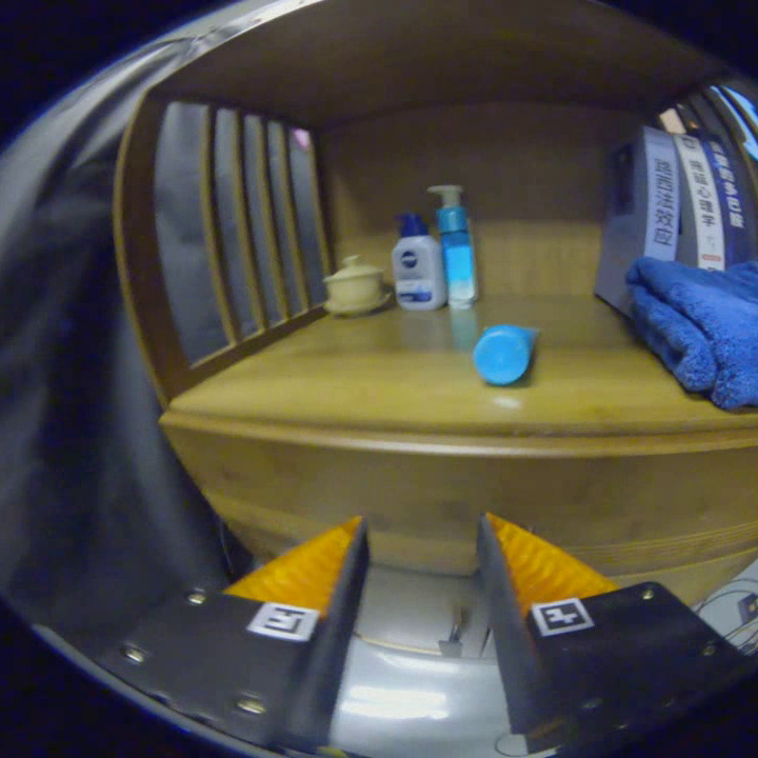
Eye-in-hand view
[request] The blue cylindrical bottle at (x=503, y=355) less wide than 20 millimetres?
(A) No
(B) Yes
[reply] A
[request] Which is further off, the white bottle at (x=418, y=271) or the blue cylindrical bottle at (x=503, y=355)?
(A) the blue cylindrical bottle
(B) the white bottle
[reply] B
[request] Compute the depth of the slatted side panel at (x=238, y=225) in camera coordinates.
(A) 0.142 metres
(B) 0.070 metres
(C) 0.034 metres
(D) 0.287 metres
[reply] D
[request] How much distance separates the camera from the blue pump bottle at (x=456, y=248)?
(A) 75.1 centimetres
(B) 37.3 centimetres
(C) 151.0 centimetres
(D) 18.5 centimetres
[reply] B
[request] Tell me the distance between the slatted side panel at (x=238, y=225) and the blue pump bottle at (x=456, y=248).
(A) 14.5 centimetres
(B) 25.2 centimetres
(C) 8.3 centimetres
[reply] B
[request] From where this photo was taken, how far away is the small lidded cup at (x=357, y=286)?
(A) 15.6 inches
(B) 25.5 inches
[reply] A
